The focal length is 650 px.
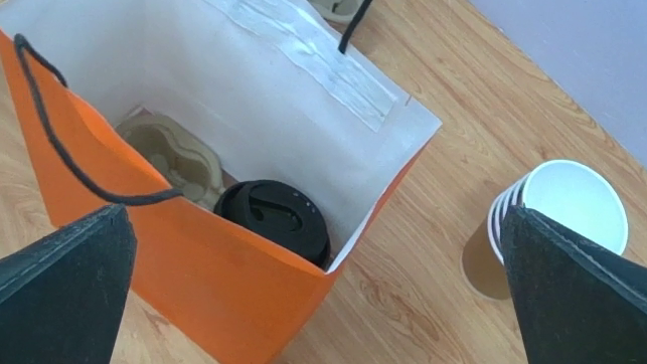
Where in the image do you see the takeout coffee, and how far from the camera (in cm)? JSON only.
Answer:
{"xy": [273, 219], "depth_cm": 45.4}

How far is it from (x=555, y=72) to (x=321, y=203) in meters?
0.39

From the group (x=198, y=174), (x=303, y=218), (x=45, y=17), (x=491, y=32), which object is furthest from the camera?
(x=491, y=32)

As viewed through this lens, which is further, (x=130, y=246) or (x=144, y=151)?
(x=144, y=151)

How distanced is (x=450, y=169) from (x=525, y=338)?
1.724 feet

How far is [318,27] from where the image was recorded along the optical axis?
365 millimetres

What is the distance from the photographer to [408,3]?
29.12 inches

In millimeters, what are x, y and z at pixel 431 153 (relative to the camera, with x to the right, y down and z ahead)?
(109, -30, 657)

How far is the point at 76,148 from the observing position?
337 mm

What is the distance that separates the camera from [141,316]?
0.53 m

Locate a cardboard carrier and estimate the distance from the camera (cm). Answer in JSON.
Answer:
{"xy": [169, 154], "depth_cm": 54.1}

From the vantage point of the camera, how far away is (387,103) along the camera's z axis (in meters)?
0.36

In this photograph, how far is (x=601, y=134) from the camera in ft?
2.36

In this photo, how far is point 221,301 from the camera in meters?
0.39

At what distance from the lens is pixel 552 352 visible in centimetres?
12.2

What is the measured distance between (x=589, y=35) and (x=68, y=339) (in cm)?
66.8

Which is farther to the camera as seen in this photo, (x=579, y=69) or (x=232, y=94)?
(x=579, y=69)

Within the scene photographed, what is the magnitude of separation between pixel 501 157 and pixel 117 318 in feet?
1.92

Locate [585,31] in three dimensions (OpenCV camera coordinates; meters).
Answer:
(0.274, -0.158, 0.671)
